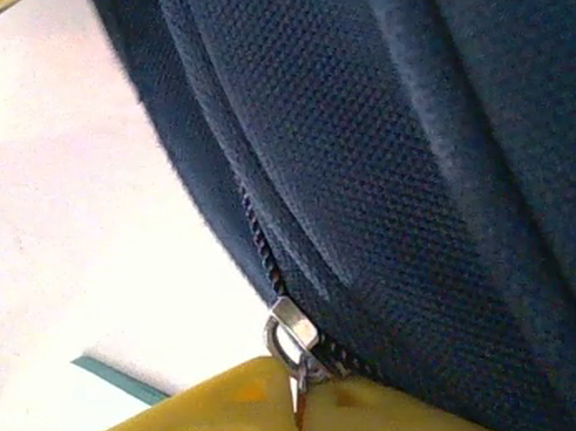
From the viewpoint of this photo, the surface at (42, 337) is 27.7 centimetres away.
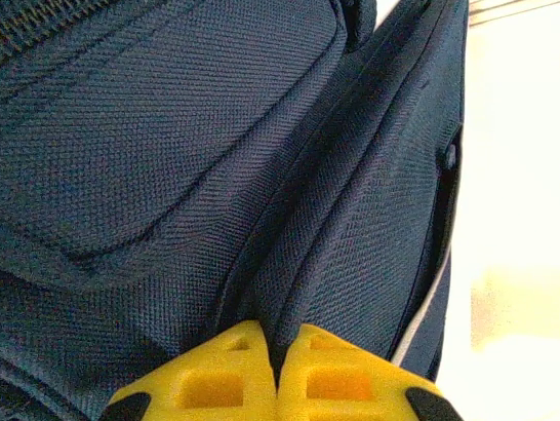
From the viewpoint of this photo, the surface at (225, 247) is 10.2 centimetres away.
